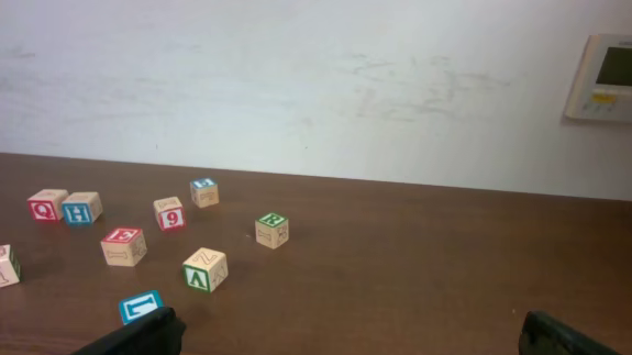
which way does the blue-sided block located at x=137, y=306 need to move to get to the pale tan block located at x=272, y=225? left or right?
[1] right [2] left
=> 1
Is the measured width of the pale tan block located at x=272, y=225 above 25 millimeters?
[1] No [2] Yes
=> 2
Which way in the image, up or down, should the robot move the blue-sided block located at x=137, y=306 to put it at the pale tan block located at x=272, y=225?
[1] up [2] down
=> 1
